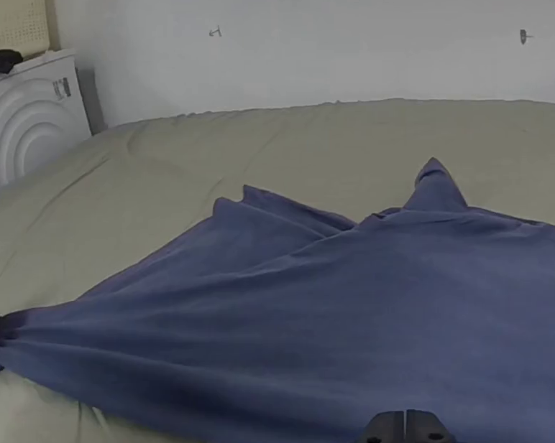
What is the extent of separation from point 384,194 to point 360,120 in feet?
1.422

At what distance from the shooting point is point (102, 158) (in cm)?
104.1

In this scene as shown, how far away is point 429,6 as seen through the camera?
3.362 ft

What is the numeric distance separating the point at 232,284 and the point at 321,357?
5.09 inches

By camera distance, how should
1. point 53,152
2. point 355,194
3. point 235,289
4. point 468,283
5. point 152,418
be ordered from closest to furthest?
point 152,418
point 468,283
point 235,289
point 355,194
point 53,152

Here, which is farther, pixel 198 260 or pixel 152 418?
pixel 198 260

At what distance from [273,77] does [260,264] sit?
104.0 cm

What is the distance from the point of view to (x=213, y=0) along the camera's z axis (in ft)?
4.188

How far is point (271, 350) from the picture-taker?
0.307 m

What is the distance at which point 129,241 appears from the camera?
561 millimetres

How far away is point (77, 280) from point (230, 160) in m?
0.380

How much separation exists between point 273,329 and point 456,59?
3.472ft

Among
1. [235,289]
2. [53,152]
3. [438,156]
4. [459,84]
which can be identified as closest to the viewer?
[235,289]

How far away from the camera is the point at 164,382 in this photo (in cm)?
29.1

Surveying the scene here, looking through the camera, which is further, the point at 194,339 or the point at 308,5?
the point at 308,5

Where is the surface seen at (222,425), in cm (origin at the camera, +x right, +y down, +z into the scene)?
(-4.5, 13.7, 26.1)

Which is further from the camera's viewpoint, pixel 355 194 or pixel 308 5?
pixel 308 5

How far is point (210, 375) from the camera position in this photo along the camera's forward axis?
0.288 metres

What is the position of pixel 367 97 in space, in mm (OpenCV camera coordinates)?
(264, -392, 1223)

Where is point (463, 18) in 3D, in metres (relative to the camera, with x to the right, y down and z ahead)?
(0.494, -0.601, 0.998)

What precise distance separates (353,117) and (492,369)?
0.795m

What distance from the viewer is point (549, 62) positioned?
3.092ft

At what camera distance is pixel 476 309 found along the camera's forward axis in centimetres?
28.6
